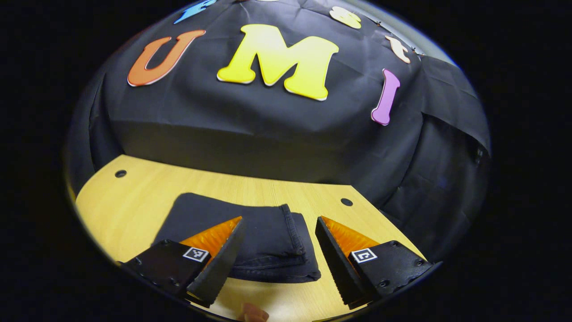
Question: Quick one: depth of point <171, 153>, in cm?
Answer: 36.7 cm

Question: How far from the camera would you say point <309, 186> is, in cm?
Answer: 57.8 cm

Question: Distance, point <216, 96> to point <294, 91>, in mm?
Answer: 229 mm

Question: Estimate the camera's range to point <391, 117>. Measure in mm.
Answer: 447 mm

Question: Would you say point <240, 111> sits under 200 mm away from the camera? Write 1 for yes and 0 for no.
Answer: 0

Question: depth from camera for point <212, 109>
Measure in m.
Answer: 0.342 m

